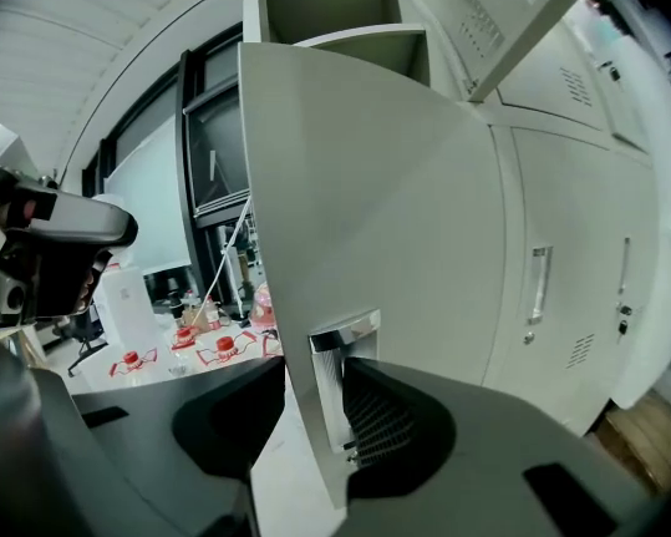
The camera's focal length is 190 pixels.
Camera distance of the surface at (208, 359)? Approx. 22 in
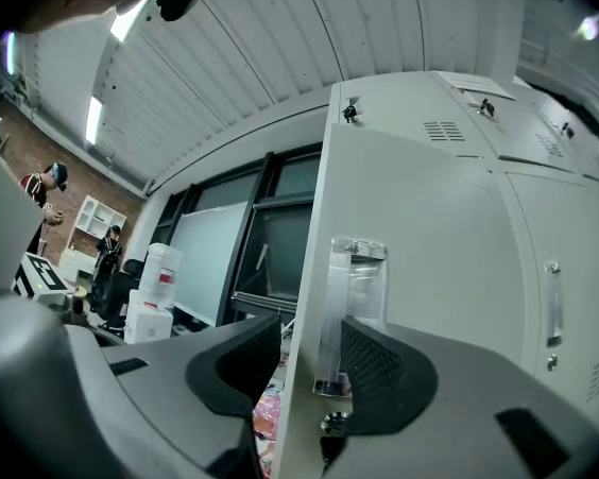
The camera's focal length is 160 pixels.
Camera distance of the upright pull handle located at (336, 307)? Approx. 4 in
